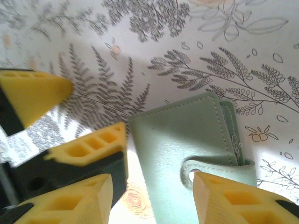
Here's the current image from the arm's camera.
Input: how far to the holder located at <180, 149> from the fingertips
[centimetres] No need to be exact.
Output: 4cm
